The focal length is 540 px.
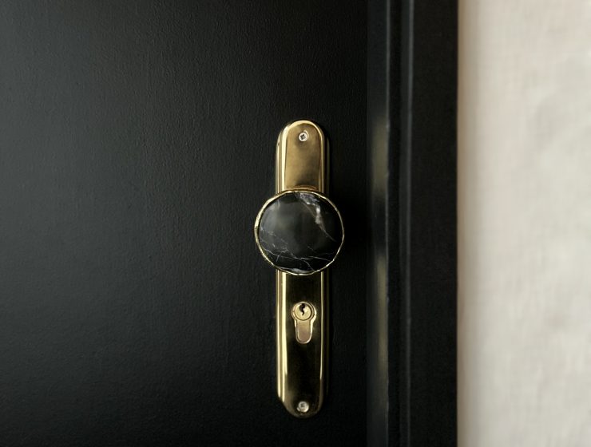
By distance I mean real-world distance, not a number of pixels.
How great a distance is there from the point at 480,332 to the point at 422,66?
0.21 m

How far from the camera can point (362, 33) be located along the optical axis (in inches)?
20.1

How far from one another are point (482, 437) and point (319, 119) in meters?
0.31

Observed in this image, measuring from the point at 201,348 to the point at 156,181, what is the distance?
0.55 feet

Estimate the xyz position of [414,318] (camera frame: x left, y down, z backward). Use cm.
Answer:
(-9, 7, -40)

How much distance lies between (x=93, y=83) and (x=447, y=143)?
13.0 inches

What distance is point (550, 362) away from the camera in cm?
44

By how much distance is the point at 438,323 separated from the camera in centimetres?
40

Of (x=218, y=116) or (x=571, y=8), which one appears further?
(x=218, y=116)

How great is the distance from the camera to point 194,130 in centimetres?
52

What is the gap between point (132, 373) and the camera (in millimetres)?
526

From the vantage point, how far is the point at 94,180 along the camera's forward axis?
1.69ft

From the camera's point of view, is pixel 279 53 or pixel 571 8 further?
pixel 279 53

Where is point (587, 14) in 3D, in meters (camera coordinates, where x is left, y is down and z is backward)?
(-0.23, -0.16, -0.42)

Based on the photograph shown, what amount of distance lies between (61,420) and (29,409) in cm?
3

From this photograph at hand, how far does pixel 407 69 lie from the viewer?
1.29 feet

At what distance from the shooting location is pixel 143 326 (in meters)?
0.52

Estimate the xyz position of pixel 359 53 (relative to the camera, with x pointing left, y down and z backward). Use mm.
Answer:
(-61, -161, -513)

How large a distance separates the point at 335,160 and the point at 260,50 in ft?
0.41

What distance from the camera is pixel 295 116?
52 centimetres
